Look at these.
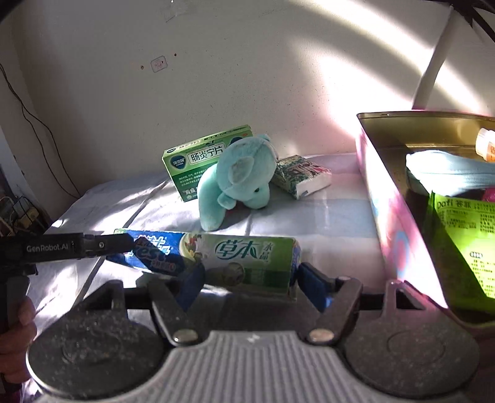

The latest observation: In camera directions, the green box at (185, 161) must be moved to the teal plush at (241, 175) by 7.7 centimetres right, 3.4 centimetres down and 8.2 centimetres back.
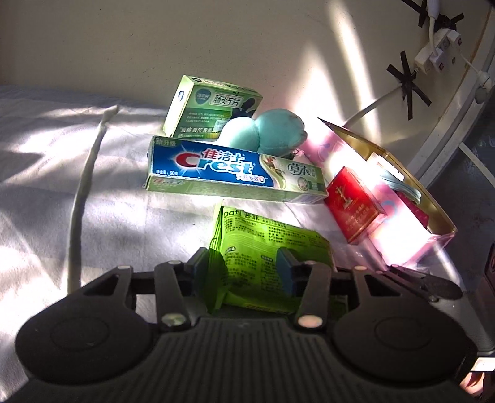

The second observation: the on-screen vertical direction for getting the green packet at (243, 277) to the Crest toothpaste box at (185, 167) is up
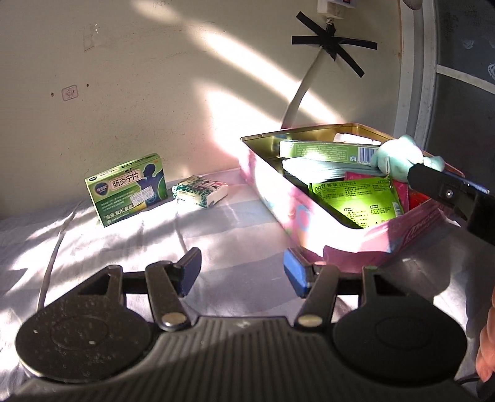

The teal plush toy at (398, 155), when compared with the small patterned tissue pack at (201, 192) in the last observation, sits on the right.
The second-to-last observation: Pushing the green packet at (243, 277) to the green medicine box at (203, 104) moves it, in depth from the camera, farther
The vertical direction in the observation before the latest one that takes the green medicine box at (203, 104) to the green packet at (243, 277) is down.
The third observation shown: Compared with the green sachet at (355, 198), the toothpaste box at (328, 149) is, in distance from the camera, farther.
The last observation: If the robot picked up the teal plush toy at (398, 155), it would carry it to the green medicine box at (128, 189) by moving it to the left in the frame.
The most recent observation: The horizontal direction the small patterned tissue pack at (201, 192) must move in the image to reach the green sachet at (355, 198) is right.
